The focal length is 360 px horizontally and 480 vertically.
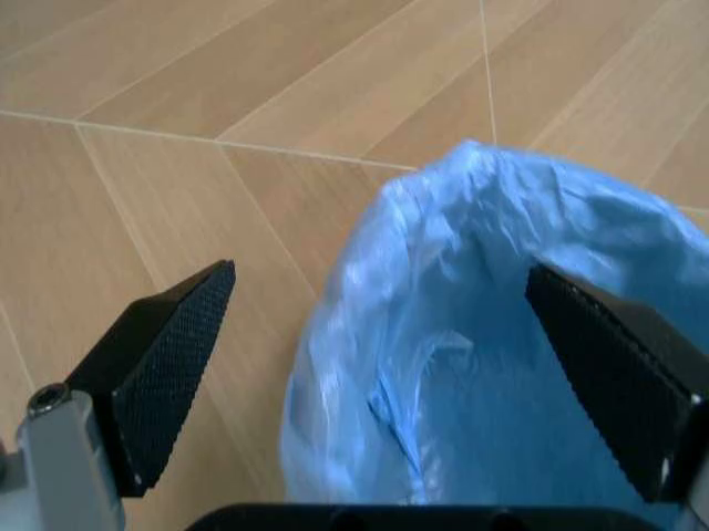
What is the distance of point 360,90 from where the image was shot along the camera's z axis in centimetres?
53.2

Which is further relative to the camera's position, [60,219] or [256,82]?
[256,82]

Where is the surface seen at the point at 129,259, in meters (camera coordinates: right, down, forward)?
(-0.258, -0.007, 0.412)

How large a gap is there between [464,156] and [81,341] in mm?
408

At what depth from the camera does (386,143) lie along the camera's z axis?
1.645 feet

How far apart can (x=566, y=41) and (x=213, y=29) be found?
0.585 meters

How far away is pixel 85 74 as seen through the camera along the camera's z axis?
0.502 m

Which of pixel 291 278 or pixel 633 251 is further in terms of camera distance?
pixel 291 278

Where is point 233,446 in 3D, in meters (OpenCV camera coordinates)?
(-0.118, 0.134, 0.356)

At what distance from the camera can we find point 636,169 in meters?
0.519

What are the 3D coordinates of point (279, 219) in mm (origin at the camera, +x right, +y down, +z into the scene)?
(-90, -45, 448)

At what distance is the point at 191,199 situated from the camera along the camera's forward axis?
0.446 metres

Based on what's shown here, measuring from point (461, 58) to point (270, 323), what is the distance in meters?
0.436

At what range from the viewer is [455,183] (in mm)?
197

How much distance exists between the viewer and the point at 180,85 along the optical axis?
508 millimetres

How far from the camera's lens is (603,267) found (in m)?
0.220

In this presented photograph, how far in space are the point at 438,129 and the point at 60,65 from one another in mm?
543

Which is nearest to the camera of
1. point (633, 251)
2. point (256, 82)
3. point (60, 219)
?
point (633, 251)

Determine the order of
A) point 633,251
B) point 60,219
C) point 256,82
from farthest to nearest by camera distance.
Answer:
point 256,82 → point 60,219 → point 633,251

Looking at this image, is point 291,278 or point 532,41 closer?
point 291,278

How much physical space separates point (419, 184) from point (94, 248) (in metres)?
0.403

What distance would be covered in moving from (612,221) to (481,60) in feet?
1.440

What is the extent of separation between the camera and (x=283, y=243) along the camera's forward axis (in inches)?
17.19
